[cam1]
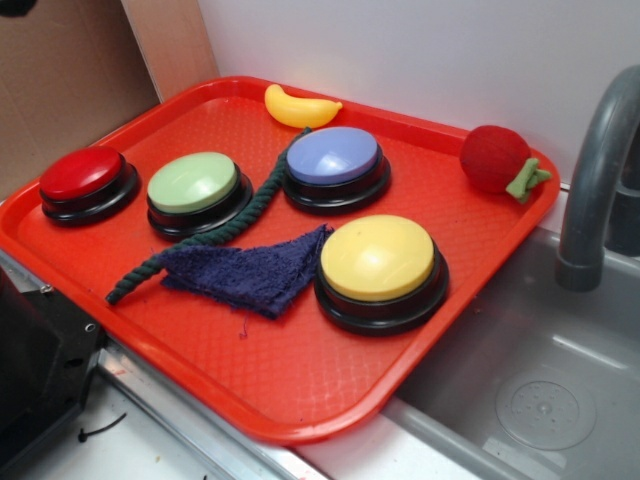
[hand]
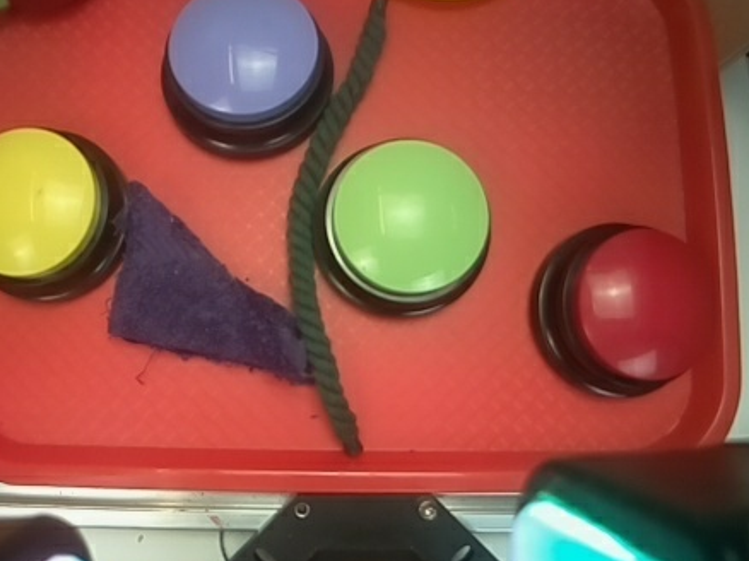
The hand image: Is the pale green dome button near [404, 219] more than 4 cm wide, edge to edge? yep
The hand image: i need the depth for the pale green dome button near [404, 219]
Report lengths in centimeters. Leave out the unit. 26.1
